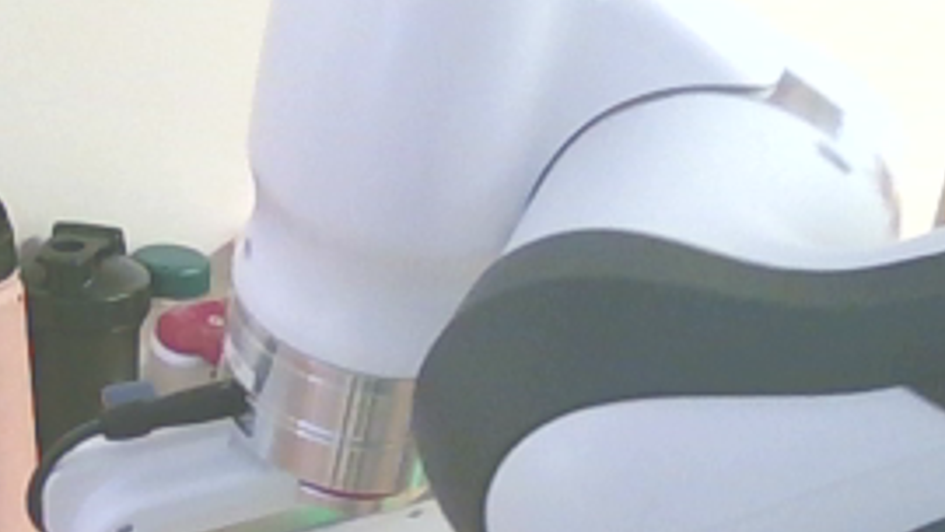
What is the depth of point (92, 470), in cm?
40.9
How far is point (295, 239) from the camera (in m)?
0.366
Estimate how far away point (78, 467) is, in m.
0.406
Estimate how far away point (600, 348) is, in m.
0.267
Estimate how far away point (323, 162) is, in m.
0.345
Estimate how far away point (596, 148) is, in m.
0.335
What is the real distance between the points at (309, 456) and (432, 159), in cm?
10.7
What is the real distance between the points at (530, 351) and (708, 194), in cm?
5.9
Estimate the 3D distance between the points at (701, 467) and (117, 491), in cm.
19.9
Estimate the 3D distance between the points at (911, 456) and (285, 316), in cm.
18.1
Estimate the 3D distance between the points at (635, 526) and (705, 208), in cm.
7.2
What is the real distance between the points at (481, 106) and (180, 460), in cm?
15.0
